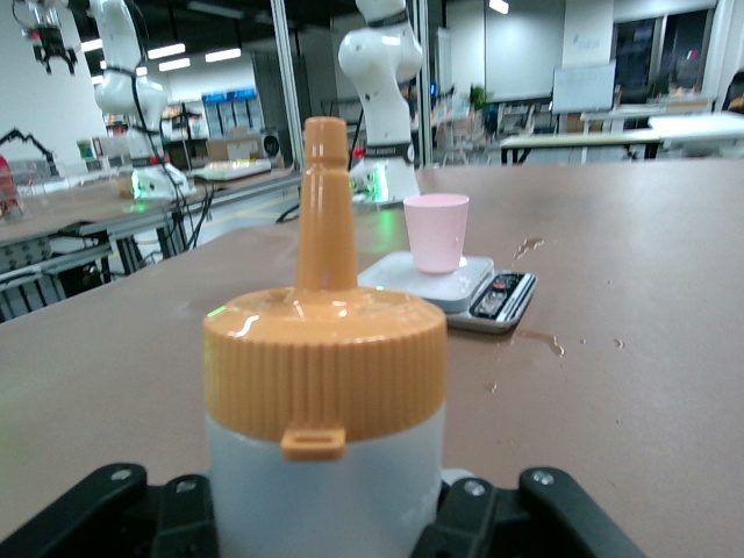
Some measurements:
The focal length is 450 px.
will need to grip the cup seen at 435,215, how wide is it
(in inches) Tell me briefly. About 2.5 inches.
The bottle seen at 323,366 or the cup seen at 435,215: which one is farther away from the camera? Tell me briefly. The cup is further away.
